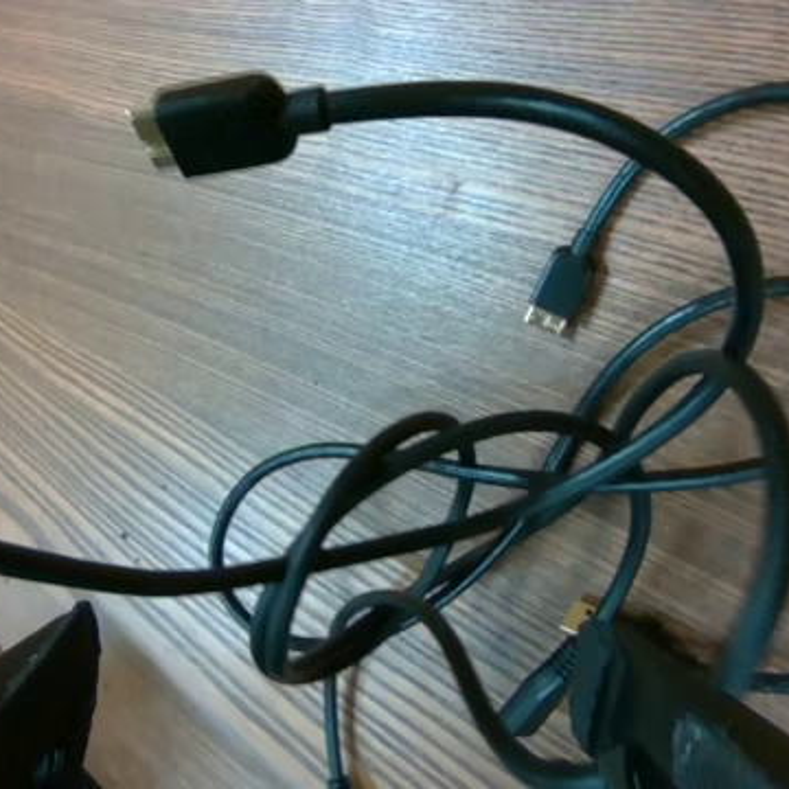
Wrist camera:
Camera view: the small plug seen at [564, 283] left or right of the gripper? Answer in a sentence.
The small plug seen at [564, 283] is positioned to the gripper's right.
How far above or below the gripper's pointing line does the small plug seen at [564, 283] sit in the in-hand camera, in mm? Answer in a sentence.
For the arm to point straight at the small plug seen at [564, 283], its up/down shift in the gripper's own frame is 8 mm up.
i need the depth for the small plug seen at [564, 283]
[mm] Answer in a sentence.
In camera coordinates, the small plug seen at [564, 283] has a depth of 230 mm.
